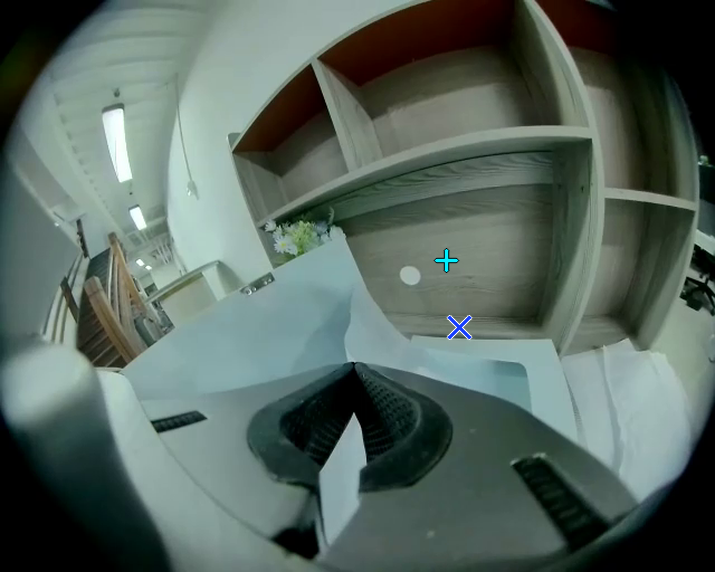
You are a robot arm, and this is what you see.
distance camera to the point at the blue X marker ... 34.0 centimetres
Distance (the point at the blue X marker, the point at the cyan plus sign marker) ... 15.5 centimetres
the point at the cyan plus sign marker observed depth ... 32.5 centimetres
